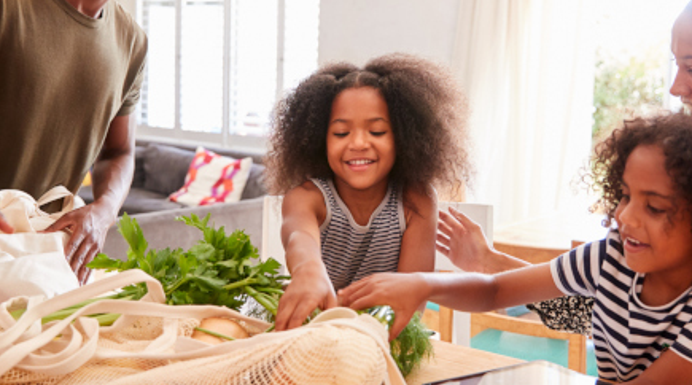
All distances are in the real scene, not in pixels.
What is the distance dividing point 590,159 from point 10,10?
1248mm

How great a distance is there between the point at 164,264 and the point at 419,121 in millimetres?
606

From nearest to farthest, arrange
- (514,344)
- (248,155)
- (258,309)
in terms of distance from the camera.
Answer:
(258,309) < (514,344) < (248,155)

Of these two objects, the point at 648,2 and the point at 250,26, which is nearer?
the point at 648,2

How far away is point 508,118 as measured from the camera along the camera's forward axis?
5.24 metres

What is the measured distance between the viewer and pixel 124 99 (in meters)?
2.18

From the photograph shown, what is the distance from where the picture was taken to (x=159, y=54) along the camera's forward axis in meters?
7.96

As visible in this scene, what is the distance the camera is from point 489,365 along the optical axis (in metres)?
1.18

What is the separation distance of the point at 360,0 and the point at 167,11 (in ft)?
8.65

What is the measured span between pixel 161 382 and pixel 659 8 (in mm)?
4700

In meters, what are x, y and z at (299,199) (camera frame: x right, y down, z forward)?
(-0.08, 0.01, 1.55)

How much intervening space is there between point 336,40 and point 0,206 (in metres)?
4.88

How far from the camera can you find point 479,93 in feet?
17.4

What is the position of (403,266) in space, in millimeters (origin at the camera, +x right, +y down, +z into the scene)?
(108, 138, 1588)

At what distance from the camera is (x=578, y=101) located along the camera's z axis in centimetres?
495

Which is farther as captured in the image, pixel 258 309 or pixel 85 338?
pixel 258 309

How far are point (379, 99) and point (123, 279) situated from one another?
74cm

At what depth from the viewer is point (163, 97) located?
802 cm

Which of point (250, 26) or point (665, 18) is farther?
point (250, 26)

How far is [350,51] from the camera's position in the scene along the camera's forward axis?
6030 millimetres

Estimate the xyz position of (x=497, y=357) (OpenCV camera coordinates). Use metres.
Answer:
(0.22, 0.23, 1.21)

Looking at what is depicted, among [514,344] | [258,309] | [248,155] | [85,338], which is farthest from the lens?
[248,155]

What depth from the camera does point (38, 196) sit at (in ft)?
6.56
